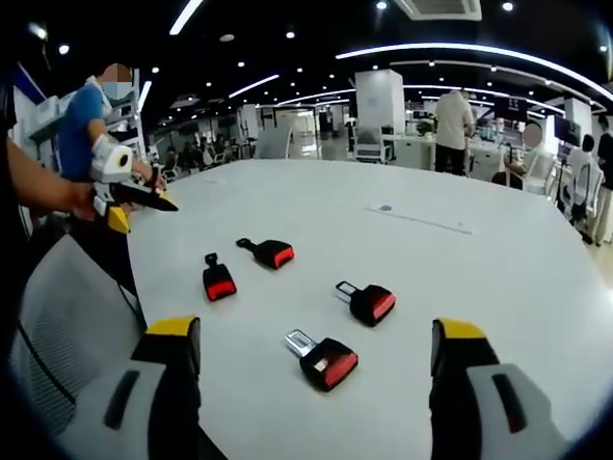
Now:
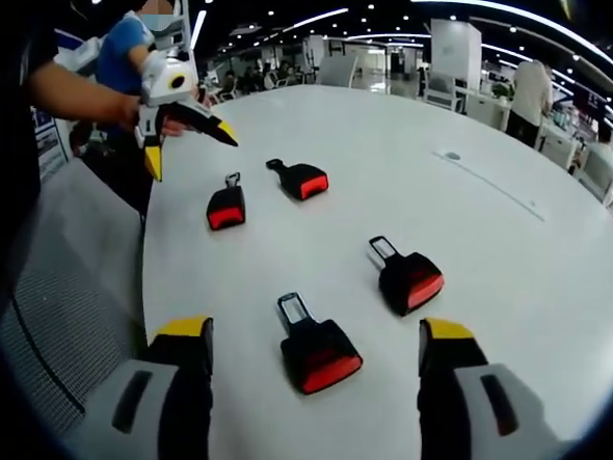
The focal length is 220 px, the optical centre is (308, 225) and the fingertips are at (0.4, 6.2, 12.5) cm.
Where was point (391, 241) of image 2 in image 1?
[351, 283]
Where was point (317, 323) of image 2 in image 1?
[318, 343]
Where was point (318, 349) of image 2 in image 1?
[326, 355]
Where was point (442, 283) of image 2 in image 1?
[394, 299]
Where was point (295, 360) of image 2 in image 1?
[312, 369]
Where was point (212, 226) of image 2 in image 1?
[210, 298]
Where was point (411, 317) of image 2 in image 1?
[379, 326]
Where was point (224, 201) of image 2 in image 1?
[215, 277]
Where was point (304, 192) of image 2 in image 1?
[277, 262]
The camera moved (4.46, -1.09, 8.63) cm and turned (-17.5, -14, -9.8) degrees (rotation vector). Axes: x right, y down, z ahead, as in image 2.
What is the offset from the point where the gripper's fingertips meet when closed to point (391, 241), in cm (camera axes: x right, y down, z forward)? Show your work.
Same point in image 1: (351, 283)
Lens distortion: too large to triangulate
Depth by eye ≈ 23.6 cm
Right of the camera ≈ 9.4 cm
Down from the camera ≈ 1.8 cm
Offset = (right, down, depth) - fingertips = (9.4, 1.8, 23.6) - (0.4, 6.2, 12.5) = (9.0, -4.4, 11.1) cm
Is that point where the fingertips would close? no
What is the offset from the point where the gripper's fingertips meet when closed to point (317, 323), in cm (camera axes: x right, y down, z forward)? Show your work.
Same point in image 1: (318, 343)
Lens distortion: too large to triangulate
Depth by eye ≈ 15.9 cm
Right of the camera ≈ 0.7 cm
Down from the camera ≈ 7.6 cm
Offset = (right, down, depth) - fingertips = (0.7, 7.6, 15.9) - (0.4, 6.2, 12.5) = (0.3, 1.4, 3.4) cm
Is that point where the fingertips would close? no
